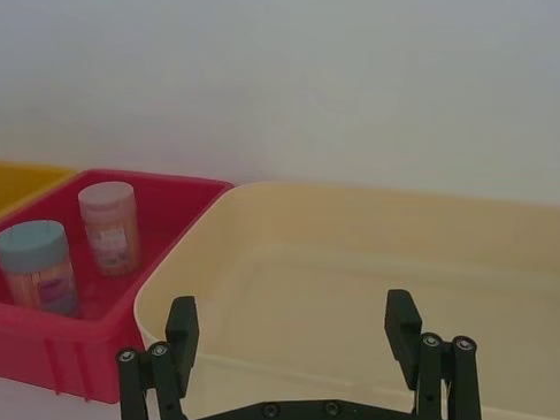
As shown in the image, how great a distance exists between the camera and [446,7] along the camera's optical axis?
0.361 meters

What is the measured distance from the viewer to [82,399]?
0.306 metres

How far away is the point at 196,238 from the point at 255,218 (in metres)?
0.099

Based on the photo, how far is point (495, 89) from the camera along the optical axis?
377 mm

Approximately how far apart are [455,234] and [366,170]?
0.336ft

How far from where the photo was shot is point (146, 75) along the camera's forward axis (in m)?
0.457

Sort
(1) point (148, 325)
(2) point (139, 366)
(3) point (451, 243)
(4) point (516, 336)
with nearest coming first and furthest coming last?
(2) point (139, 366) → (1) point (148, 325) → (4) point (516, 336) → (3) point (451, 243)

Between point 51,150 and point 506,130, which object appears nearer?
point 506,130

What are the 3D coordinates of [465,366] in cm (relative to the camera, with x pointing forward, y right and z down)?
(13.9, 5.7, 4.8)

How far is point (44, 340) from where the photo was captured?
28.2 centimetres

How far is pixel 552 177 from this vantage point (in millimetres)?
394

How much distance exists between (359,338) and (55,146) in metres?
0.406

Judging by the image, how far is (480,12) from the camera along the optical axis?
0.356 metres

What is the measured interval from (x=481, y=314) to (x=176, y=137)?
337 millimetres

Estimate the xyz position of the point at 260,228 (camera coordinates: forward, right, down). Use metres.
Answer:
(0.461, -0.020, 0.019)

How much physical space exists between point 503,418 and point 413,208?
26.0 cm

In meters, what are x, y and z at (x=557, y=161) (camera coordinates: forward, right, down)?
(0.388, 0.237, -0.041)

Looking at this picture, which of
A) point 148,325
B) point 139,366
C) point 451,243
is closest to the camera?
point 139,366

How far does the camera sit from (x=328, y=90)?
41.5 centimetres

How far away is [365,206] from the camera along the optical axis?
0.437 m

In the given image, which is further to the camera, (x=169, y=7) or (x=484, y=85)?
(x=169, y=7)

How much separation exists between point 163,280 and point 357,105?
232 millimetres

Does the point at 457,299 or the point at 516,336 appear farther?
the point at 457,299
